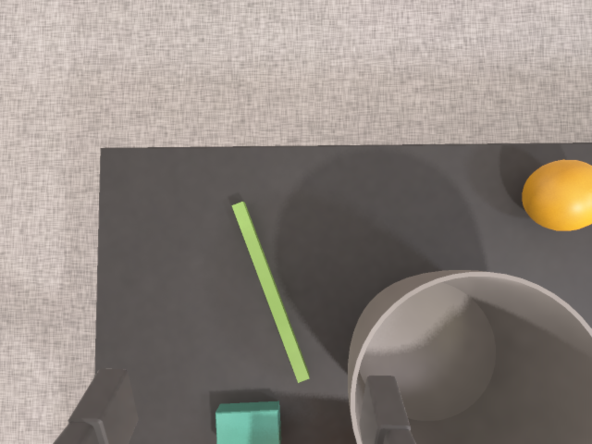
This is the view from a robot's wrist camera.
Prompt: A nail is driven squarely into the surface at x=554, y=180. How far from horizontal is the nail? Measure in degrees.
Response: 41°

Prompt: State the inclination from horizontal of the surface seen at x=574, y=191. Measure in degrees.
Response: 21°

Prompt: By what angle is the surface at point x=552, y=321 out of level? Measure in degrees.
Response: 85°

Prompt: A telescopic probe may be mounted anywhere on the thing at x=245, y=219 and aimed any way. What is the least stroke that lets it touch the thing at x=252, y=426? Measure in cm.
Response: 2.6 centimeters

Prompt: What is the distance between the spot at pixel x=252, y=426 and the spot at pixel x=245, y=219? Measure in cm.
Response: 17.4 centimeters

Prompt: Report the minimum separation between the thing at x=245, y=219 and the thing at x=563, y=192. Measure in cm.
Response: 21.8 centimeters

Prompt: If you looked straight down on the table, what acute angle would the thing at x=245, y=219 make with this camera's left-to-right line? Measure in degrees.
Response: 69°

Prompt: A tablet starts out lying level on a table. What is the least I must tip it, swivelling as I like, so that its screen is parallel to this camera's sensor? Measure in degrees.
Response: 4°

